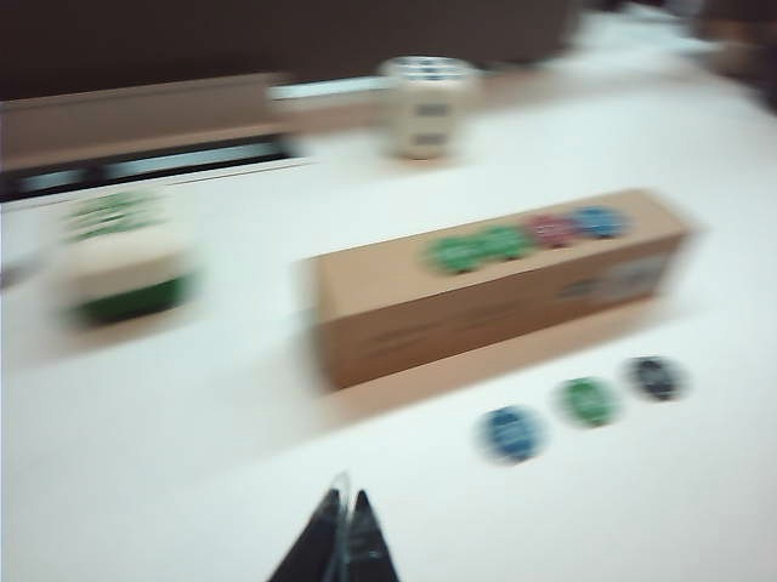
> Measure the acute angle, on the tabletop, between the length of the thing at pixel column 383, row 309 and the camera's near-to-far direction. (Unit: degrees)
68
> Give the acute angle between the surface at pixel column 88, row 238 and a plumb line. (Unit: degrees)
81
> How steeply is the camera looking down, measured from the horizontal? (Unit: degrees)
43
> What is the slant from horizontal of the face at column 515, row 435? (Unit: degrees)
3
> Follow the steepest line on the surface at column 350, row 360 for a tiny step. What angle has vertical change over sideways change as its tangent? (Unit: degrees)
87
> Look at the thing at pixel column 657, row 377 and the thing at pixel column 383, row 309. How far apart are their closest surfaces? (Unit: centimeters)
4.5
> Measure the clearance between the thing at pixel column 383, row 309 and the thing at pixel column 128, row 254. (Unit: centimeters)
10.0
